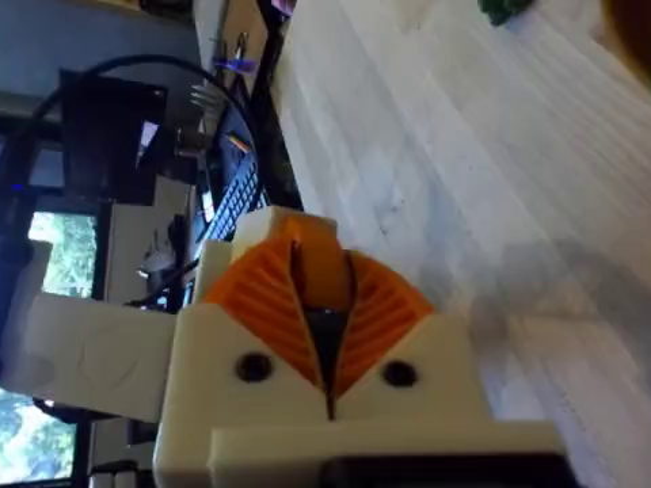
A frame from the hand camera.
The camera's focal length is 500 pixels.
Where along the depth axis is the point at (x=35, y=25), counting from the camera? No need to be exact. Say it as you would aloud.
Two thousand six hundred eighty-nine millimetres
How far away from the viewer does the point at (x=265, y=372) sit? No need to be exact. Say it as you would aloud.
One hundred forty-five millimetres
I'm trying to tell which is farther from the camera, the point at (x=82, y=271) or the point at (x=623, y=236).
The point at (x=82, y=271)
